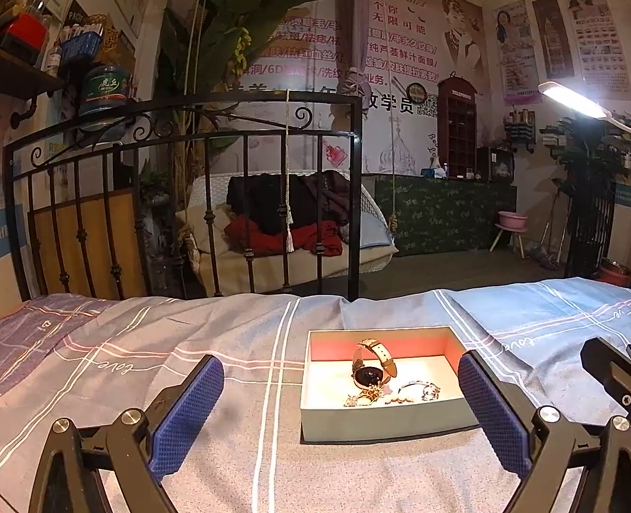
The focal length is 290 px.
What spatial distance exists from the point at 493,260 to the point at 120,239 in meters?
2.818

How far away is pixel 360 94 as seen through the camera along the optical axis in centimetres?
221.4

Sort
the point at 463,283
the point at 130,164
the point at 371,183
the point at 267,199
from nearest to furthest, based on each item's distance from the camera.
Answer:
the point at 130,164, the point at 267,199, the point at 463,283, the point at 371,183

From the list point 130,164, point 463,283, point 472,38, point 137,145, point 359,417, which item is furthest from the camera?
point 472,38

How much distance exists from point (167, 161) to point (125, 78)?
3.528 feet

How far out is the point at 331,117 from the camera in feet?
8.339

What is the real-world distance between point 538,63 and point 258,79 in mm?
3049

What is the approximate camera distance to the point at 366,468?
0.210 meters

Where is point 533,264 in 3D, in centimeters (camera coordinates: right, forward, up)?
(209.5, 227.6, -5.2)

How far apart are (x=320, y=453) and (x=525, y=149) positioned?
11.805 ft

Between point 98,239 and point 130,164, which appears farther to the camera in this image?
point 130,164

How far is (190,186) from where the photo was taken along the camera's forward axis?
1.886 metres

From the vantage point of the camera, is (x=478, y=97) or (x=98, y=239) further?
(x=478, y=97)

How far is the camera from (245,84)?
2274 mm

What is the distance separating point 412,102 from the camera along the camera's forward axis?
2666 millimetres

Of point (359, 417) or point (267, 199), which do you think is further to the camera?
point (267, 199)

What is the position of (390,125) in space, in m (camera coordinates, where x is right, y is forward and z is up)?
(0.724, 2.676, 1.327)

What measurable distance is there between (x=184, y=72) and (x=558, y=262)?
3.545m

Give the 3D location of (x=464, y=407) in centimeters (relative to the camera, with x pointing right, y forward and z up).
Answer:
(14.4, 23.4, -14.7)

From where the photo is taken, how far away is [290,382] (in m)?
0.341

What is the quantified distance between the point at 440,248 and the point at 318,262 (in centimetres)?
202.5

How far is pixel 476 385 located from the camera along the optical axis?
85 mm

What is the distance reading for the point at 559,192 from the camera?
2.104 metres
